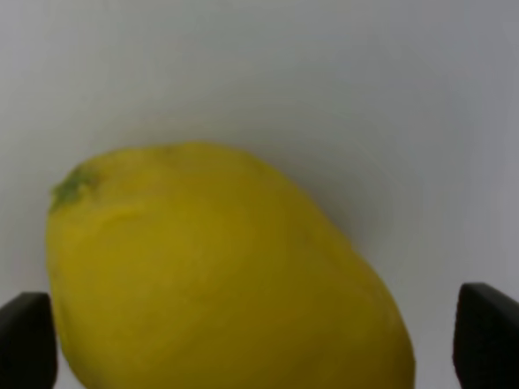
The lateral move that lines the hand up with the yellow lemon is 1.1 cm left.
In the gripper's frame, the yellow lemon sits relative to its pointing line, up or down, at 2.3 cm up.
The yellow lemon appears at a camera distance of 9.3 cm.
